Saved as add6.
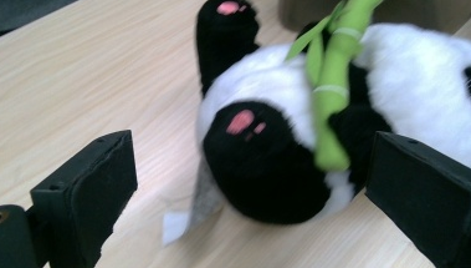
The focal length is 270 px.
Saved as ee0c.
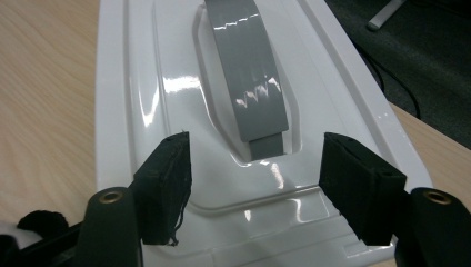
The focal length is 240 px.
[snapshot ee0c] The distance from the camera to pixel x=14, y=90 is 0.28m.
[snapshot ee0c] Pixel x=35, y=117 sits 0.26m from the camera.
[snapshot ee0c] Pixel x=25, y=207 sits 0.22m from the camera.
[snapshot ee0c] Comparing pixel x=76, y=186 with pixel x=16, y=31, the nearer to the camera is pixel x=76, y=186.
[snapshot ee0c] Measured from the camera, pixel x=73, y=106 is 0.27m away.
